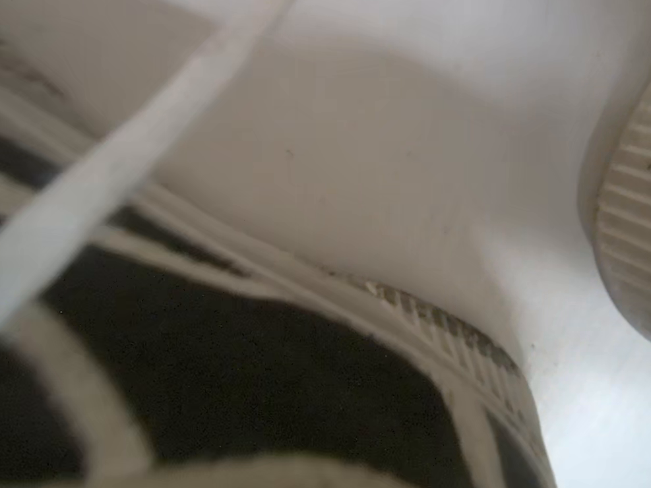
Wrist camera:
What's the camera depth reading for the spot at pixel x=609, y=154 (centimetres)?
The camera is 11.3 cm from the spot at pixel x=609, y=154.
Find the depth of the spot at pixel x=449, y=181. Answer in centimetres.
Looks like 11.8 cm.
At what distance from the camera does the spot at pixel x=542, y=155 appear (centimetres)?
Its depth is about 11.4 cm.
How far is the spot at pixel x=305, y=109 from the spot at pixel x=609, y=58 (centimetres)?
My estimate is 8.1 cm.
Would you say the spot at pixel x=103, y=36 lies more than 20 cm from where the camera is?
no
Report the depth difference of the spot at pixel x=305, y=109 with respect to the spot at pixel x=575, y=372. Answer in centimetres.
Estimated -2.2 cm.
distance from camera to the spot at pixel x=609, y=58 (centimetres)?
Depth: 10.5 cm.
